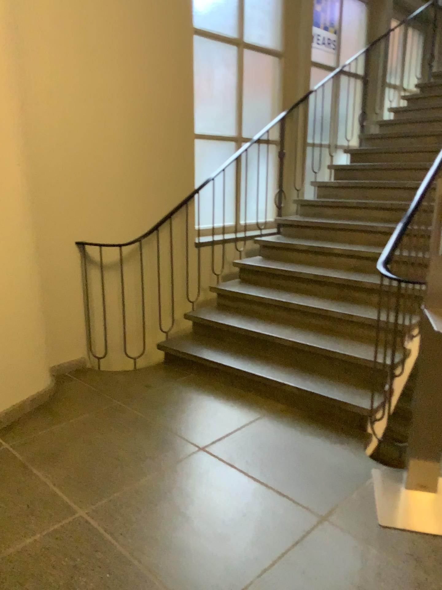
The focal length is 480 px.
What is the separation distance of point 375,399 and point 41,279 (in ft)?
7.07

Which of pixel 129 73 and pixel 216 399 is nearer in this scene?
pixel 216 399

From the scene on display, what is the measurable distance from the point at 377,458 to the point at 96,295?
84.4 inches

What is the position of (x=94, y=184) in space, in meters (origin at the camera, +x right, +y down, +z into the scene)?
(-0.87, -0.72, 3.35)

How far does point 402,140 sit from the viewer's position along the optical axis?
15.8 ft

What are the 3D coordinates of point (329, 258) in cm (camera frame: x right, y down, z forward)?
(90, -25, 400)

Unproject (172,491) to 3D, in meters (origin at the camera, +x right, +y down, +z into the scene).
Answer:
(-0.21, 0.89, 2.13)

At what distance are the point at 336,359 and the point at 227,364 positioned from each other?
2.29ft

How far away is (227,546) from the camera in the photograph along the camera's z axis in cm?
182

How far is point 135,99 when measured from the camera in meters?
3.48

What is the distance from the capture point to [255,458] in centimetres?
239

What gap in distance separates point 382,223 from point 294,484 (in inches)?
107

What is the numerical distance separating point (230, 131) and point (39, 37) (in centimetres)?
199

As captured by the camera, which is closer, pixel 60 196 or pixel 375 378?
pixel 375 378

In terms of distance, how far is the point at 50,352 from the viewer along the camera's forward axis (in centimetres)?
324

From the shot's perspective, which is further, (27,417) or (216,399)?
(216,399)

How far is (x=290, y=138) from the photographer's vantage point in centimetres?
471

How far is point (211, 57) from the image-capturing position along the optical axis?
164 inches

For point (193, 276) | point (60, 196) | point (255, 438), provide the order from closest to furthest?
point (255, 438), point (60, 196), point (193, 276)

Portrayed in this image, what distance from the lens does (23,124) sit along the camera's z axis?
2.87 m

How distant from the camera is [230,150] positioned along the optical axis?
4539 millimetres

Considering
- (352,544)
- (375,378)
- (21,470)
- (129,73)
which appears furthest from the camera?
(129,73)

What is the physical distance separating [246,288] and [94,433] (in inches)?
69.9
